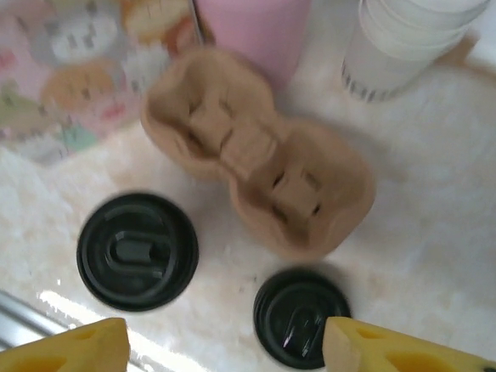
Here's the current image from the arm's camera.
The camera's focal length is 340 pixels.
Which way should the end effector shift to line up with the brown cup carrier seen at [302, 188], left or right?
right

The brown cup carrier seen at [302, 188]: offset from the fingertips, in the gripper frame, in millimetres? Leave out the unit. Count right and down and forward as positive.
(73, 47, 217)

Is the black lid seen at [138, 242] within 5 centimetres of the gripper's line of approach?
no

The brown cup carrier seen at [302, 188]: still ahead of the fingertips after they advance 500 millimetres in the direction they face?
no

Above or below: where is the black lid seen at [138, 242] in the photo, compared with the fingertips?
above

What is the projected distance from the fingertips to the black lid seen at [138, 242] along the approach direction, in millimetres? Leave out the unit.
130

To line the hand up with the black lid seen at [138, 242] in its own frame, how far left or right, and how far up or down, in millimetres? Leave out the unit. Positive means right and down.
(-60, 51)

